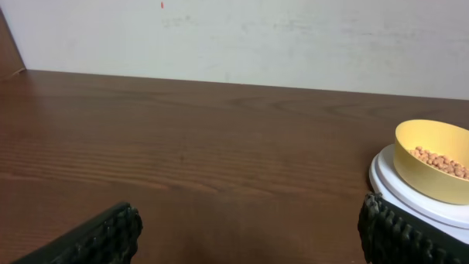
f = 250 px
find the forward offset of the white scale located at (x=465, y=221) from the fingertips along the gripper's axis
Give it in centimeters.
11.9 cm along the approach axis.

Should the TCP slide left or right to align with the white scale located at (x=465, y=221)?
My answer: right.

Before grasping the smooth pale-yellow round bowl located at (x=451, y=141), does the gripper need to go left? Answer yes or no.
No.

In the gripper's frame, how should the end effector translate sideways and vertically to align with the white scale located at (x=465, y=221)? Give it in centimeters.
To center the white scale located at (x=465, y=221) on the tool axis, the gripper moves 22.5 cm to the right and 13.1 cm down.

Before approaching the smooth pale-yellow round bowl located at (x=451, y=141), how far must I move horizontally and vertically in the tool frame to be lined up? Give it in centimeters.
Shift 26.6 cm to the right and 9.1 cm down.

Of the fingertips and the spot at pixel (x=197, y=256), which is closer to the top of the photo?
The fingertips are nearer the top of the photo than the spot at pixel (x=197, y=256).

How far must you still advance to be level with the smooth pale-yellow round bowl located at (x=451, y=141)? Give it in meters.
Approx. 0.216 m.

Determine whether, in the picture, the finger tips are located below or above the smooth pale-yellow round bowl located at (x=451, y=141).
In the picture, the finger tips are below the smooth pale-yellow round bowl located at (x=451, y=141).

